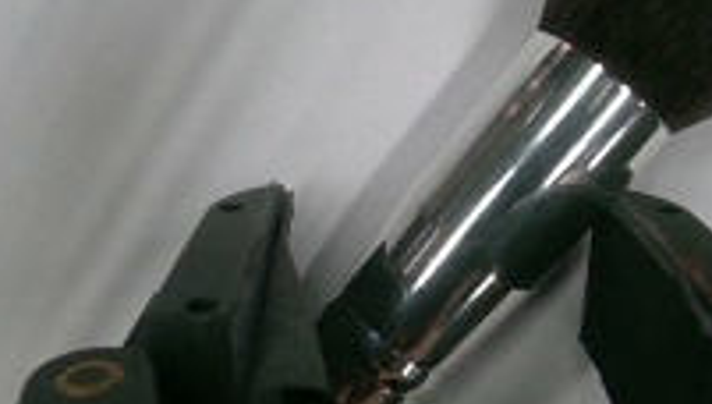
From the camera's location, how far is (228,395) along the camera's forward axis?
7.2cm

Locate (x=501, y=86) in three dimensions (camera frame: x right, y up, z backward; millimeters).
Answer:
(19, 15, -103)

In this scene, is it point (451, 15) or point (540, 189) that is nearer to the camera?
point (540, 189)

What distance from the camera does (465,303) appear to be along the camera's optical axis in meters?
0.10

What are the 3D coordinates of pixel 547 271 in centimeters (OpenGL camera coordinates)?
(2.5, -0.9, -10.0)

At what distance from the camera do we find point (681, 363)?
76mm

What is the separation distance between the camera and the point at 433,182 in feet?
0.33

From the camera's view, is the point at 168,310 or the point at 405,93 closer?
the point at 168,310

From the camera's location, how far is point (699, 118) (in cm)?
10.3

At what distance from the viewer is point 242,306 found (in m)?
0.08

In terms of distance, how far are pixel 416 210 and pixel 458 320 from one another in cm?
1.5

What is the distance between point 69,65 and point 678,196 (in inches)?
4.03

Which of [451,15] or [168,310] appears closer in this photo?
[168,310]

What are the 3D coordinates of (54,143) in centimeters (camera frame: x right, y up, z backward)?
(-4.7, 0.9, -12.0)

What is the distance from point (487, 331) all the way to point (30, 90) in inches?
3.09

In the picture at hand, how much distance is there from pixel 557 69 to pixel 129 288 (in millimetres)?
72

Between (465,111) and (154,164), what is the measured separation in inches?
2.01

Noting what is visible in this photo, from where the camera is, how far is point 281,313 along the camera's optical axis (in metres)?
0.09

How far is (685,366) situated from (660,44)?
44 mm

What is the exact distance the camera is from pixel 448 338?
9.6cm

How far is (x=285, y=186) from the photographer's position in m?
0.12
